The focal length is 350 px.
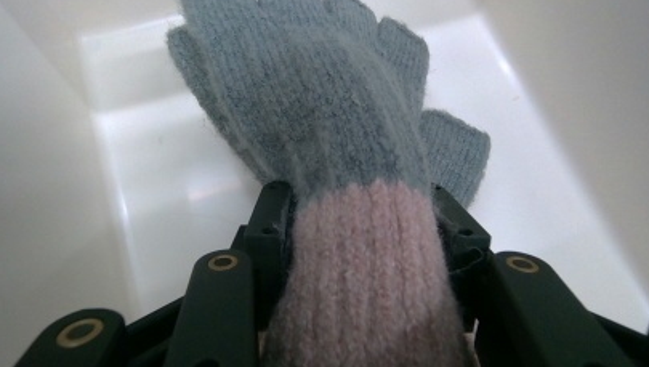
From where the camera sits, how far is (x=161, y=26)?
0.605 ft

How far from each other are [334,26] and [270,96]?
3.6 cm

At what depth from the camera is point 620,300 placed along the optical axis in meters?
0.16

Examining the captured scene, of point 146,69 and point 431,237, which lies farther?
point 146,69

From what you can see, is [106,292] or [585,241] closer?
[106,292]

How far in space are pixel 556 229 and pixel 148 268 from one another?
189 mm

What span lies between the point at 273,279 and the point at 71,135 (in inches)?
5.56

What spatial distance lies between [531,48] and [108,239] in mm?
237

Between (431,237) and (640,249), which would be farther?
(640,249)

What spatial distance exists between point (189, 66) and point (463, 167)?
0.09 meters

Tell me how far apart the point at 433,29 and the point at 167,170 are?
0.531 ft

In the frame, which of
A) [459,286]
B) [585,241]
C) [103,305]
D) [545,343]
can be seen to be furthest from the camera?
[585,241]

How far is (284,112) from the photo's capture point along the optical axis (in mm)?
92

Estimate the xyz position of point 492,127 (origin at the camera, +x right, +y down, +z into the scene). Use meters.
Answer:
(0.087, -0.029, 0.181)

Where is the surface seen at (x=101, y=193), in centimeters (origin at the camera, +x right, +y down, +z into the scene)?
(-10.2, 0.4, 15.6)

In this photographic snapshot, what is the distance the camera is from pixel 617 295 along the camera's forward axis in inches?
6.24

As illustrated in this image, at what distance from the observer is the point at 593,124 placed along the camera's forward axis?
0.17 metres

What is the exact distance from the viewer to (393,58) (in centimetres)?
12.3

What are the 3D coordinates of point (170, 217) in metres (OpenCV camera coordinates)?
(-0.070, 0.015, 0.156)

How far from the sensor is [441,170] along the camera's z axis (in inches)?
4.24

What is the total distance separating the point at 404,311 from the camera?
0.07 metres

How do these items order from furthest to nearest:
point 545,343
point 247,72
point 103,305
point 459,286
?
point 103,305 → point 247,72 → point 459,286 → point 545,343

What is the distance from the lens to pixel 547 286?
63 millimetres
